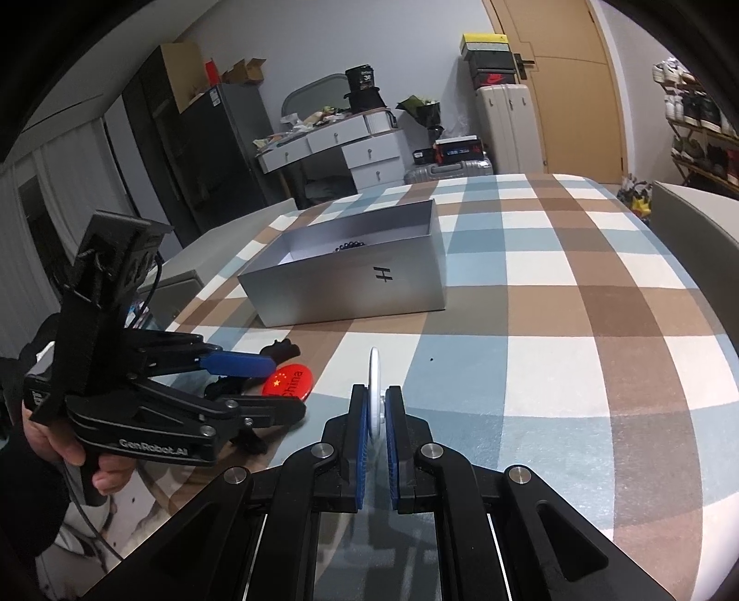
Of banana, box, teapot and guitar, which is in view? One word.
Box
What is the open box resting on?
The open box is on the table with the checkered cloth.
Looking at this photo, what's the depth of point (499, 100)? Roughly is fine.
1.07 metres
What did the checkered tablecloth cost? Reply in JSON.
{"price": null, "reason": "can't tell from the photo"}
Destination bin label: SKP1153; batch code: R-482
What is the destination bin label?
Bin label SKP1153
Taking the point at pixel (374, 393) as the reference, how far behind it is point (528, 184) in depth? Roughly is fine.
0.31 metres
